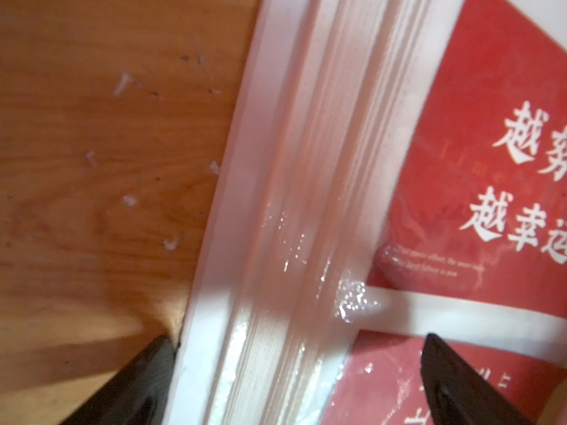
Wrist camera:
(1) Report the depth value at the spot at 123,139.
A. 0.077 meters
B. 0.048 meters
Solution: A
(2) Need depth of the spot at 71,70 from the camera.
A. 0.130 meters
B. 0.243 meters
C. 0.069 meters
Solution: C
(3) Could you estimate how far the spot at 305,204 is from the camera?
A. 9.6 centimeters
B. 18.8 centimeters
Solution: A
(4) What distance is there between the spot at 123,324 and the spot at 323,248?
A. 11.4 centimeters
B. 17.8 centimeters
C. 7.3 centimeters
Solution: C
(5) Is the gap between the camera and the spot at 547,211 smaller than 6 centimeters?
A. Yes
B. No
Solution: B
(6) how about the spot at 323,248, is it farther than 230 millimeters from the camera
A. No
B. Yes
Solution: A
